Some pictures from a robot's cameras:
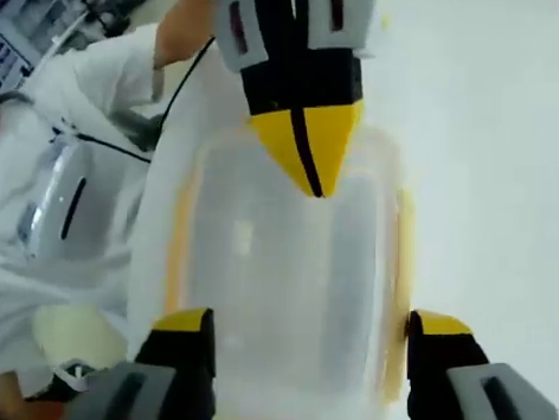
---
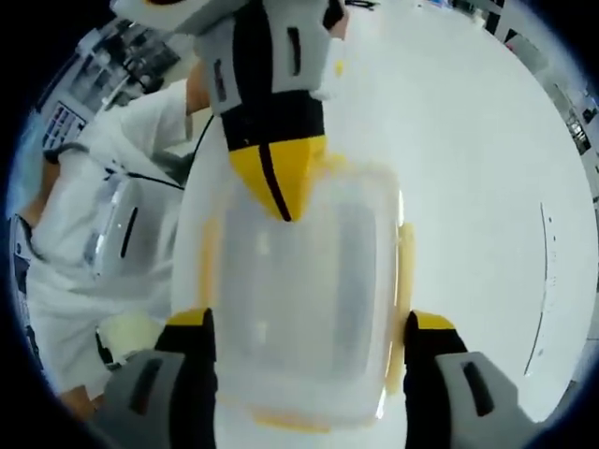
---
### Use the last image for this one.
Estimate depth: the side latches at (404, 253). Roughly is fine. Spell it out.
One hundred sixty-nine millimetres

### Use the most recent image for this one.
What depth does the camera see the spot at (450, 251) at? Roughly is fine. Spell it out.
One hundred sixty-one millimetres

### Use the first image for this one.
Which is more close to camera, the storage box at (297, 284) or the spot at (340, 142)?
The spot at (340, 142)

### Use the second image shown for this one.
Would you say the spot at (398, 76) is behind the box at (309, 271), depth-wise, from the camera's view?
Yes

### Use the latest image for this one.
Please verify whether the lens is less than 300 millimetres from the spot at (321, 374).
Yes

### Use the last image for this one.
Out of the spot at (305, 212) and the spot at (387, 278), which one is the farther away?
The spot at (305, 212)

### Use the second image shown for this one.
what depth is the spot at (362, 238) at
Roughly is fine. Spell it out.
One hundred seventy-nine millimetres

